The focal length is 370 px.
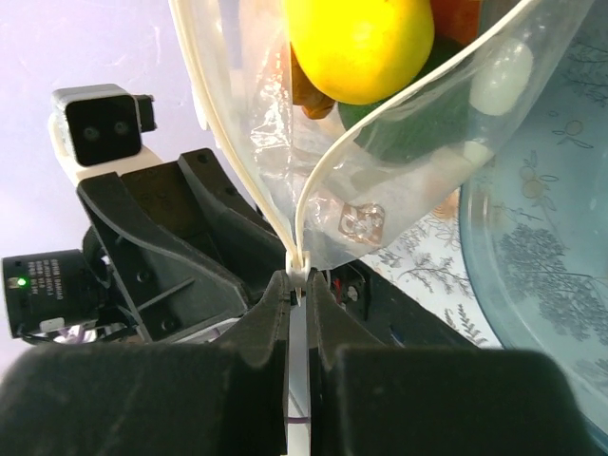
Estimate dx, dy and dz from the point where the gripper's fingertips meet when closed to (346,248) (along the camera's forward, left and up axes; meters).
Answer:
(0.013, -0.020, 0.012)

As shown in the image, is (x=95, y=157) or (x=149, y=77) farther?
(x=149, y=77)

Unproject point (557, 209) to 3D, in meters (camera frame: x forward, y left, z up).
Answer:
(0.217, -0.148, 0.013)

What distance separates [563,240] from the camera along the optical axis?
8.56 inches

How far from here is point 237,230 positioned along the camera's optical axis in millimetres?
205

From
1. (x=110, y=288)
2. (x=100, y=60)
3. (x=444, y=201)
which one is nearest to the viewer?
(x=110, y=288)

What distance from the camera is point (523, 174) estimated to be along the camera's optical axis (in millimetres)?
231

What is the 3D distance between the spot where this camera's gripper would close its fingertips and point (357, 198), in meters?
0.04

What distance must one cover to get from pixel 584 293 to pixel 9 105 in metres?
0.74

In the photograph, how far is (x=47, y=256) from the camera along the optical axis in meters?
0.25

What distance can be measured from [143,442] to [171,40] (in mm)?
711

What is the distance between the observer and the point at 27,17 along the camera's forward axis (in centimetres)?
53.4

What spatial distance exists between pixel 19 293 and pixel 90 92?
0.13 metres

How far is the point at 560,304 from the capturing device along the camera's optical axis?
22.8 cm

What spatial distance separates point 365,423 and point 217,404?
0.01m

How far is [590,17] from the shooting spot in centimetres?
18.0

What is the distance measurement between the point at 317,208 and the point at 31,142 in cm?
63.0

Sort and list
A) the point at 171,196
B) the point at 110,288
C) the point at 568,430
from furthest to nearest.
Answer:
the point at 110,288, the point at 171,196, the point at 568,430

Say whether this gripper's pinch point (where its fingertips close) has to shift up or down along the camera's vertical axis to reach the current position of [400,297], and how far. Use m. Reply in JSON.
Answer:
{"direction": "down", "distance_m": 0.050}

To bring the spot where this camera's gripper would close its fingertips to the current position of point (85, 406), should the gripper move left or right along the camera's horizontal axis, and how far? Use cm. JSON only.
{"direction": "left", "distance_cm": 1.7}

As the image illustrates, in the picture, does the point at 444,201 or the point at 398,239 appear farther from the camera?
the point at 398,239

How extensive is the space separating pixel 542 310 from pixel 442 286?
3.64 inches

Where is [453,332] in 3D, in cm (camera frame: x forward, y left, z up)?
(32.6, -13.1, -8.8)

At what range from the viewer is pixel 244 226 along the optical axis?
20.1 centimetres

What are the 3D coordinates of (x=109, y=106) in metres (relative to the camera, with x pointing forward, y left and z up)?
(0.221, 0.116, 0.075)

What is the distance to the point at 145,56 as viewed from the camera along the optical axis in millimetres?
612

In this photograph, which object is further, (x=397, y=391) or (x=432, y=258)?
(x=432, y=258)
